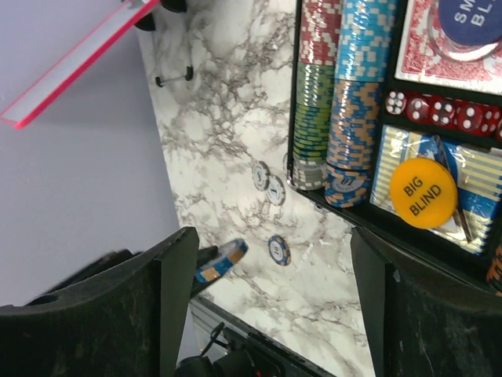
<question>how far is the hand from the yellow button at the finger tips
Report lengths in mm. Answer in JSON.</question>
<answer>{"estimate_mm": 123}</answer>
